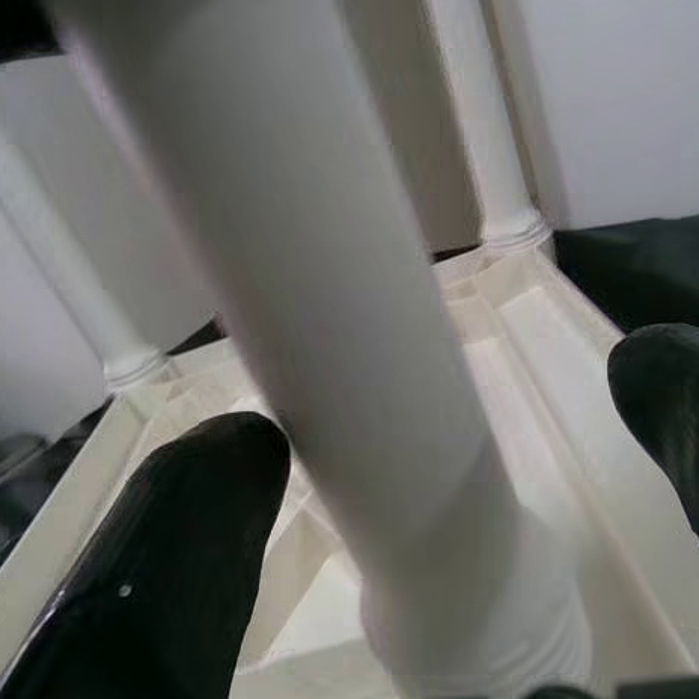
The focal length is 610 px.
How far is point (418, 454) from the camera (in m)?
0.086
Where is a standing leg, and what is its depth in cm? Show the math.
Pixel: (362, 390)
Opposite edges: (250, 373), (435, 278)
Apparent span = sqrt((435 - 250)^2 + (373 - 278)^2) = 208 px
Physical span: about 2.9 cm
Depth = focal length * physical span / apparent span = 610 * 2.9 / 208 = 8.5 cm
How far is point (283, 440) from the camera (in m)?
0.096
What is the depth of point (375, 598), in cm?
10.0
